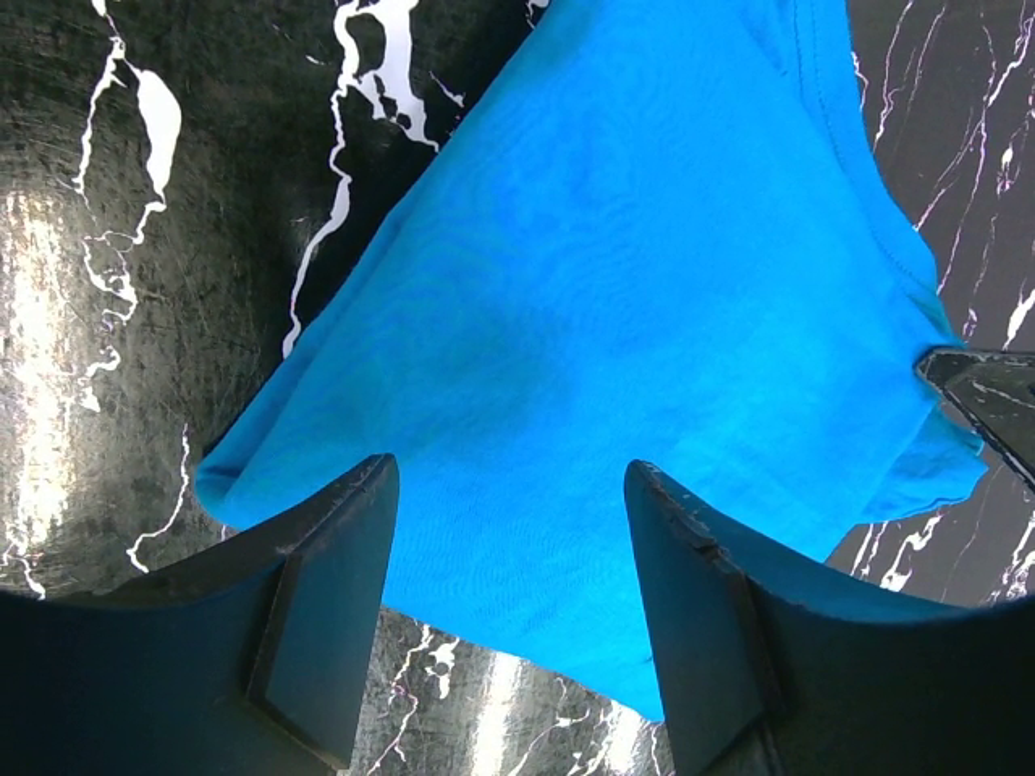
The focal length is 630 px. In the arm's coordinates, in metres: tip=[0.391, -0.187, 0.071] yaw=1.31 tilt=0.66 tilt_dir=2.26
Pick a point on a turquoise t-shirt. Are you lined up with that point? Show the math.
Turquoise t-shirt: pixel (655, 259)
Spot straight below the gripper: (475, 437)
Error right in the image: about 0.051 m
Error up in the image: about 0.046 m
Image right, in the arm's axes = (cos(yaw), sin(yaw)) = (cos(1.31), sin(1.31)) = (0.258, 0.966)
Image up, in the arm's axes = (-sin(yaw), cos(yaw)) = (-0.966, 0.258)
Move = error right * image right + error up * image up = 0.051 * (0.258, 0.966) + 0.046 * (-0.966, 0.258) = (-0.031, 0.061) m
Goal = tip + move = (0.391, -0.187) + (-0.031, 0.061) = (0.360, -0.126) m
Length of the move = sqrt((-0.031)^2 + 0.061^2) = 0.068 m
Lined up (within 0.02 m)? 0.068 >= 0.02, so no
